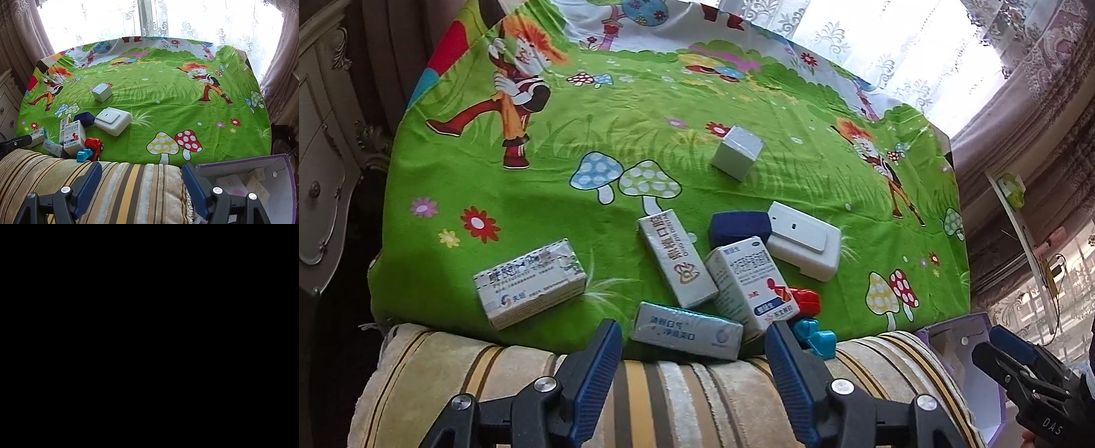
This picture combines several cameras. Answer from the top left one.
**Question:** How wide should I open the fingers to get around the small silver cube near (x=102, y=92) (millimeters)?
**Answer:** 56

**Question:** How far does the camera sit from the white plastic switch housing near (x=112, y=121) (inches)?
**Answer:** 11.0

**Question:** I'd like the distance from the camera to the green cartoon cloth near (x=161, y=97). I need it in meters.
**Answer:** 0.351

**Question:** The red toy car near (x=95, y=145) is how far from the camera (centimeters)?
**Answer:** 25.1

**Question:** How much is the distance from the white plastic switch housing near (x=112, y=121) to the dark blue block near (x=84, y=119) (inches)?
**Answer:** 2.7

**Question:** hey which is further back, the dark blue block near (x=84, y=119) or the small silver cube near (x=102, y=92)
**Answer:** small silver cube

